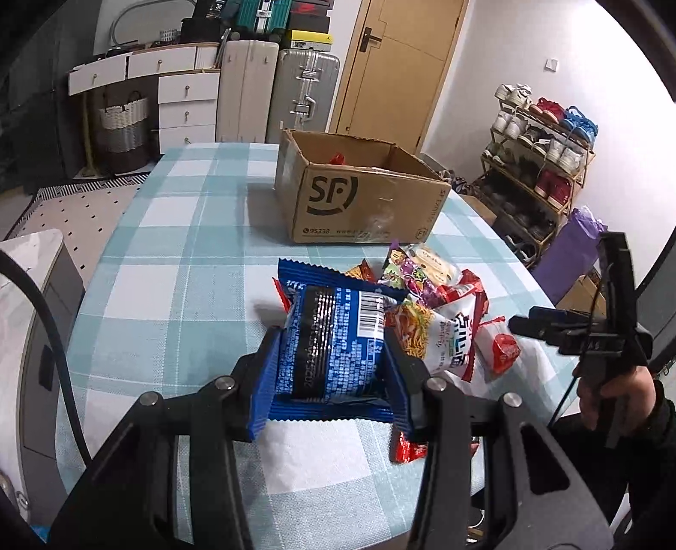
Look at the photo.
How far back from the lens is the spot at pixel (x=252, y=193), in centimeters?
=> 42.3
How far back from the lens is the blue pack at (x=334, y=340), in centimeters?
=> 11.8
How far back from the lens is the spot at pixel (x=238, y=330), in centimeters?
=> 24.5
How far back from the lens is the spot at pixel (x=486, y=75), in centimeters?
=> 159.7
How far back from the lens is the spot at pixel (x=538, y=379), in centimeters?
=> 28.2
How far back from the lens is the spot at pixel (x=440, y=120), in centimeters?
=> 227.1
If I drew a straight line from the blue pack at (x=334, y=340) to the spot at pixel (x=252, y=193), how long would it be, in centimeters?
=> 37.9
